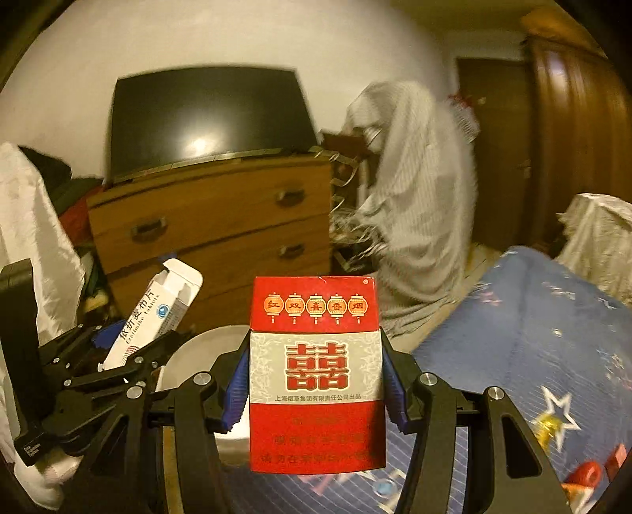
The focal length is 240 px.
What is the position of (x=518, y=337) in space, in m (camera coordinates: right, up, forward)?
(0.460, -0.151, 0.390)

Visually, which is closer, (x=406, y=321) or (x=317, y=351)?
(x=317, y=351)

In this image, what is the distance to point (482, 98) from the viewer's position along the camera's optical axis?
143.4 centimetres

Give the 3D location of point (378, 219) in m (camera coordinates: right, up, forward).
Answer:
(0.279, 0.226, 1.043)

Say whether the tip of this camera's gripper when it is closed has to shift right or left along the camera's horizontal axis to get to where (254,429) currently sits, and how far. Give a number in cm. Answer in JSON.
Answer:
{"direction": "left", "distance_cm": 2.6}

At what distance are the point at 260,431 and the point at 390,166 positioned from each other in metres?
1.217

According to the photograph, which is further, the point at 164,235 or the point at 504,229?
the point at 504,229

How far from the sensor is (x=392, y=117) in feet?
3.462

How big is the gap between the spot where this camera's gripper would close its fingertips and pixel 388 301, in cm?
99.2

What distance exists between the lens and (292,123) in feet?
2.720

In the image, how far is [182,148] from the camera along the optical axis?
612 mm

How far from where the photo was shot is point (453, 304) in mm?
1224

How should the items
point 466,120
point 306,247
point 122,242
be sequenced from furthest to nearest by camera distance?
1. point 466,120
2. point 306,247
3. point 122,242

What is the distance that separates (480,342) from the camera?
1.301 feet

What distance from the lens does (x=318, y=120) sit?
1.020 meters

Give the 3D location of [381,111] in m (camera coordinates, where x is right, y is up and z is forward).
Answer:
(0.360, 0.859, 1.080)

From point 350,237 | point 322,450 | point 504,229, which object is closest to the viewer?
point 322,450

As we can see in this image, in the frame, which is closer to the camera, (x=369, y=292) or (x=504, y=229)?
(x=369, y=292)

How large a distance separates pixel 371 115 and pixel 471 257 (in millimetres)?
1414

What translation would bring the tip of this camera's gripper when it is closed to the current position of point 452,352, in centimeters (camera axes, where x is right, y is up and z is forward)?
(25.4, -11.7, 25.6)

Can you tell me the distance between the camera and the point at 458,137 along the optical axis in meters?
1.229

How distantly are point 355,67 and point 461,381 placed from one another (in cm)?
146.6

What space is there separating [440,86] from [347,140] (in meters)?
1.342

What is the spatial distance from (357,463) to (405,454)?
24.3 cm

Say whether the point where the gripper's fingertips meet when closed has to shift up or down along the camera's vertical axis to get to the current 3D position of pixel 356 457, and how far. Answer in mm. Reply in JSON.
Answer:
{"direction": "down", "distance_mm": 42}

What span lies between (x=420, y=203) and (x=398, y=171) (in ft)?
0.619

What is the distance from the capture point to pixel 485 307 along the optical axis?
0.487 m
